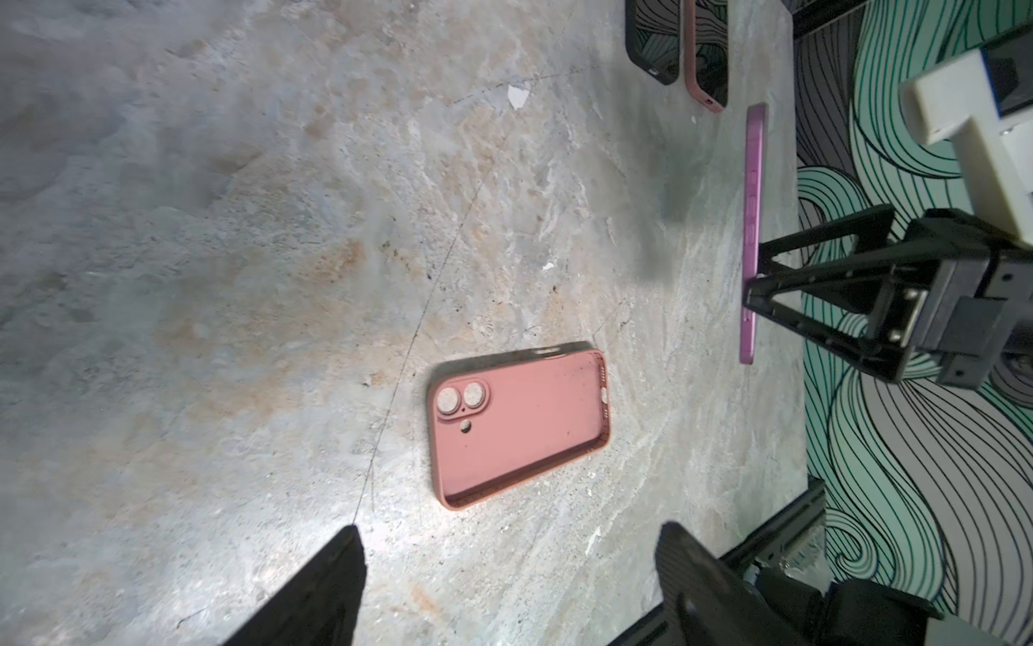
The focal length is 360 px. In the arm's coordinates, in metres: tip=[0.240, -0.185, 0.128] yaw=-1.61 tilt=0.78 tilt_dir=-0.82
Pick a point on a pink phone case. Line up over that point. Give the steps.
Pink phone case: at (748, 326)
Where the gripper would land: (374, 448)
Error right in the image ≈ 0.230 m
Error up in the image ≈ 0.064 m
Image right, in the arm's axes = (cos(yaw), sin(yaw)) = (cos(-1.61), sin(-1.61)) = (-0.039, -0.999)
Image up, in the arm's axes = (-sin(yaw), cos(yaw)) = (0.999, -0.039)
Move = error right × image right + error up × image up = 0.230 × (-0.039, -0.999) + 0.064 × (0.999, -0.039) = (0.055, -0.232) m
Goal = tip + move = (0.240, -0.185) + (0.055, -0.232) = (0.295, -0.417) m
Distance to move = √(0.055² + (-0.232)²) = 0.238 m
Lined up to begin with (within 0.02 m)? 0.238 ≥ 0.02, so no
